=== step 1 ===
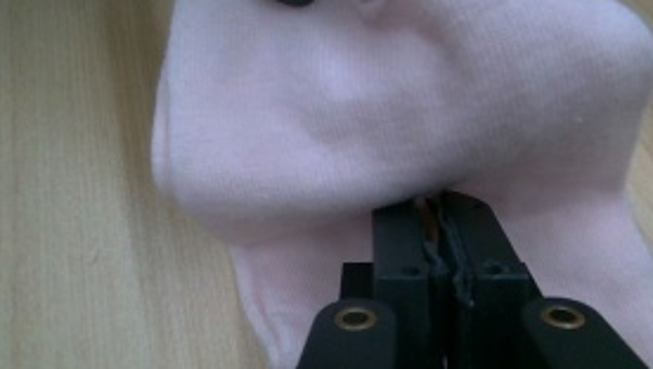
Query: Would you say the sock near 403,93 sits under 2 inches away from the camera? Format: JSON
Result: {"estimate": false}
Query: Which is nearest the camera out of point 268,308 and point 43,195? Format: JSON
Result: {"estimate": "point 268,308"}
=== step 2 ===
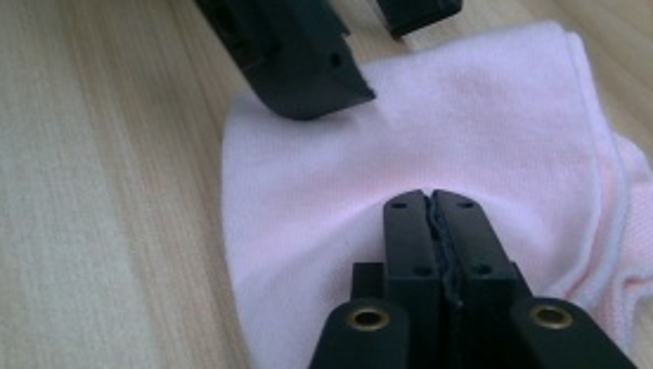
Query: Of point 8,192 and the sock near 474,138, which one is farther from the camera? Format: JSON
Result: {"estimate": "point 8,192"}
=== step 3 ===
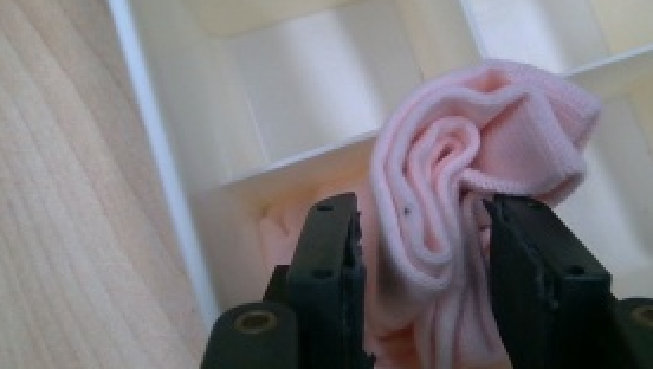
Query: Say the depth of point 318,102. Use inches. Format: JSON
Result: {"estimate_in": 6.4}
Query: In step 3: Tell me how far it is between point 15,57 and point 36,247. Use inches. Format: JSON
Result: {"estimate_in": 2.4}
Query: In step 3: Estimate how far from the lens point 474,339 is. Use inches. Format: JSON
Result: {"estimate_in": 3.5}
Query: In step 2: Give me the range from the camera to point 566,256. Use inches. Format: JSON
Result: {"estimate_in": 3.5}
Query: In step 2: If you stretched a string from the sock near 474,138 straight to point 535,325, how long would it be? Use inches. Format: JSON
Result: {"estimate_in": 2.0}
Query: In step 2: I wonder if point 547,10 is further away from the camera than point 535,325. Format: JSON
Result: {"estimate": true}
